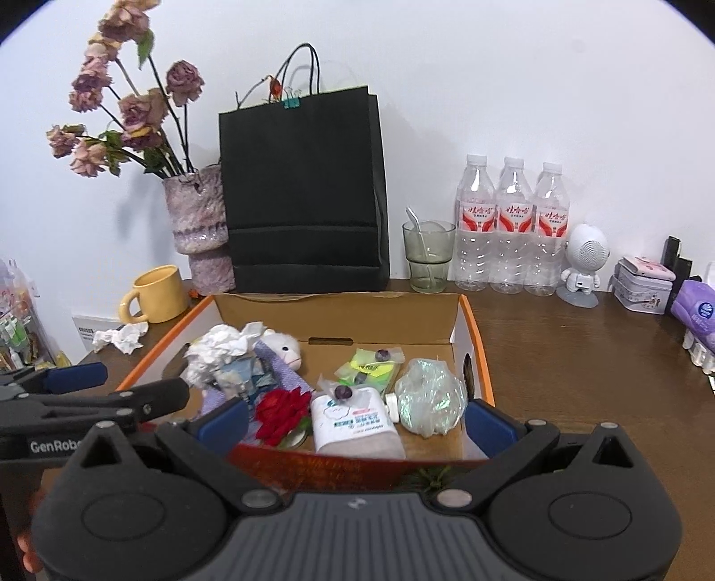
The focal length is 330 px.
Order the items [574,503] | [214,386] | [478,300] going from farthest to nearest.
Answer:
[478,300] → [214,386] → [574,503]

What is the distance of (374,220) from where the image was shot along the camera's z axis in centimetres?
44.8

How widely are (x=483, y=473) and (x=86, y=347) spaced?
1517 mm

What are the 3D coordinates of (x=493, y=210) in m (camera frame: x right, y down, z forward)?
(0.208, -0.173, 0.463)

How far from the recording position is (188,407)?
1.109 feet

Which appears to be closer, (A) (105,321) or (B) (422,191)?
(B) (422,191)

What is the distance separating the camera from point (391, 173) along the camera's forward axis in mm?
522

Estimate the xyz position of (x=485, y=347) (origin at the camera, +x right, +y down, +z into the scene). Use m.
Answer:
(0.162, 0.033, 0.404)

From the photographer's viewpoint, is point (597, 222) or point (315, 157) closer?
point (315, 157)

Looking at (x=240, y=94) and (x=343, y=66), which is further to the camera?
(x=240, y=94)

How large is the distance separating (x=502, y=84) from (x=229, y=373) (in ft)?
1.835

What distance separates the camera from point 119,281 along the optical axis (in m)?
0.803

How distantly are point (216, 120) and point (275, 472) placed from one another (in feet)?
2.043

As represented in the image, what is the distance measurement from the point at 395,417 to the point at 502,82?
0.519 m

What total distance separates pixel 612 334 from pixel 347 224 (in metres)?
0.437

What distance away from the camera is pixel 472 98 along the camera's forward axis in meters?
0.422

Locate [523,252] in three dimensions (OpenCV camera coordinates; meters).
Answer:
(0.268, -0.113, 0.485)

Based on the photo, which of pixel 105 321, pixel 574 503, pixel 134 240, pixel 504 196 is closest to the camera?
pixel 574 503

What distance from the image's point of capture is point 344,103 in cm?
37.7

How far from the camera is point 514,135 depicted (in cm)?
43.6

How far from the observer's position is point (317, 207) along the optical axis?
46.3cm

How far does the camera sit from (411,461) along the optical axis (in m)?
0.189

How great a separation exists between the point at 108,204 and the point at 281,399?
0.835m
